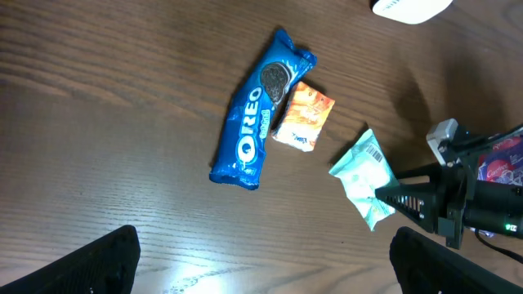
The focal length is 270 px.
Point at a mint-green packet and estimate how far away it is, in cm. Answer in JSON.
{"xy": [362, 170], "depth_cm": 35.5}
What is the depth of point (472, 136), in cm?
29.2
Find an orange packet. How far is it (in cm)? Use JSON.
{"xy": [309, 105], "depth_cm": 31.5}
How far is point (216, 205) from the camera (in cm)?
32.9
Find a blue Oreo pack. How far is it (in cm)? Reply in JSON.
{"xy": [286, 64], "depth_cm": 30.5}
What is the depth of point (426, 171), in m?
0.338
